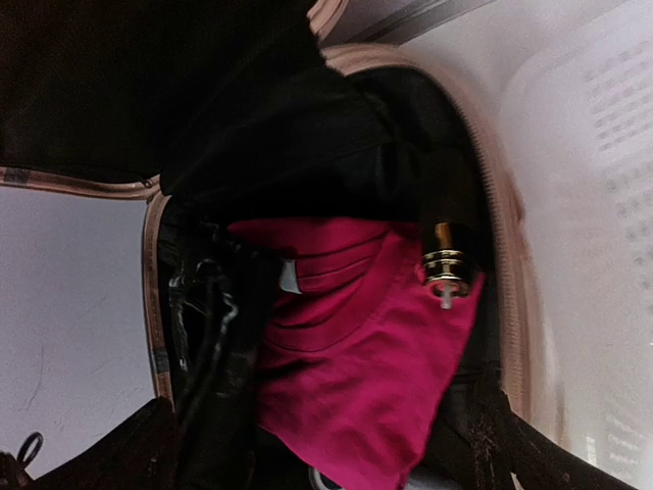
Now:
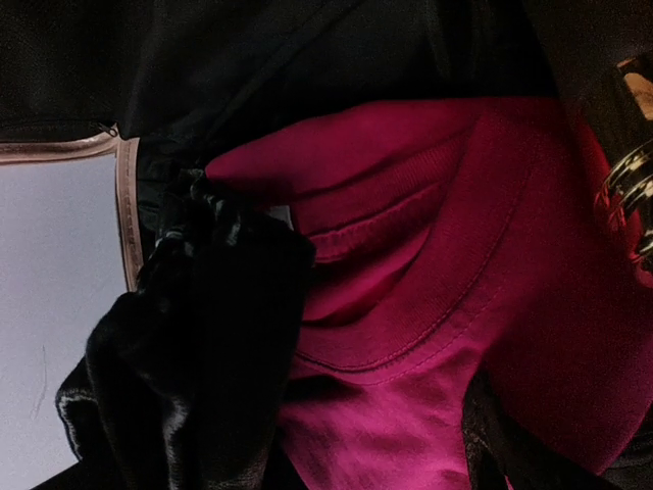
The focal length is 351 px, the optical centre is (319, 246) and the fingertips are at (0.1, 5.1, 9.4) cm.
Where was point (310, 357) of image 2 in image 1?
[293, 347]
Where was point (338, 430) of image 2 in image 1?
[306, 387]
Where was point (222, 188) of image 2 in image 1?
[239, 239]
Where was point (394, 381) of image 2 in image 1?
[344, 349]
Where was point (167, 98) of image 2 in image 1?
[207, 177]
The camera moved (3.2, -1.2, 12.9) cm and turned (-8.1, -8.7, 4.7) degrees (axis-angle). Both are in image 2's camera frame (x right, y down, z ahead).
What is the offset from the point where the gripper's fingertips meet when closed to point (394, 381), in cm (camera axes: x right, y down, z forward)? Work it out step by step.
Same point in image 1: (344, 349)
Lens distortion: small
With the camera's turn undone = (344, 349) rotated by (8.1, 8.7, -4.7) degrees = (403, 294)
Shift in y = 294 - 381 = -87 px
Pixels from centre = 294 - 246 = 48 px
Depth = (focal length * move down - pixels from centre * move ahead) / shift = (351 * (-1.2) - 48 * 12.9) / (-87) = (-421.2 - 619.2) / (-87) = -1040.4 / (-87) = 12.0 cm
Right of the camera: about 2.7 cm
Down from the camera: about 4.9 cm
From the fingertips = (right, down, depth) - fingertips = (2.7, 4.9, 12.0) - (0.1, 5.1, 9.4) = (2.6, -0.2, 2.6) cm
If I closed now, would that point be between the fingertips? no
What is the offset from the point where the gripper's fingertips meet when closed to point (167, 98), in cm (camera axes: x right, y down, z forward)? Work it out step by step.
Same point in image 1: (207, 177)
Lens distortion: too large to triangulate
Estimated depth: about 19.7 cm
Right of the camera: about -9.7 cm
Down from the camera: about -9.4 cm
From the fingertips = (right, down, depth) - fingertips = (-9.7, -9.4, 19.7) - (0.1, 5.1, 9.4) = (-9.8, -14.5, 10.3) cm
If I closed now, would that point be between the fingertips? no
